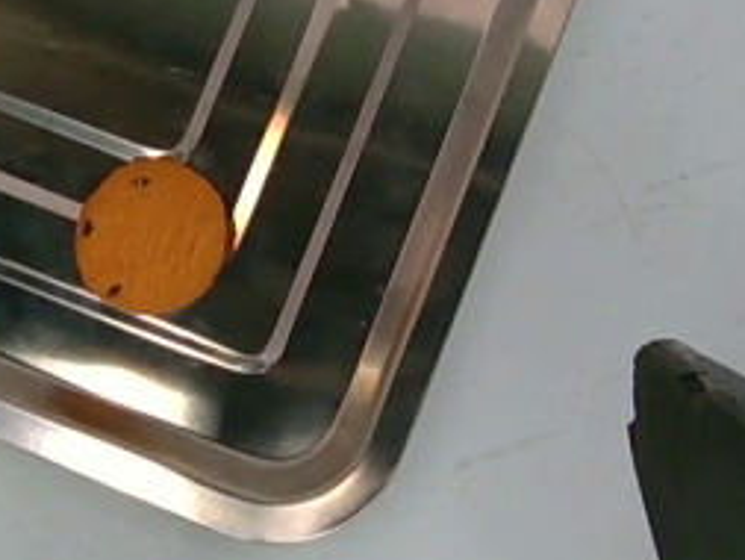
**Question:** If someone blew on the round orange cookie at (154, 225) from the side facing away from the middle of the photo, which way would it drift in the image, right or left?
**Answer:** right

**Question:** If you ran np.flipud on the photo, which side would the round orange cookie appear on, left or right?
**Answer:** left

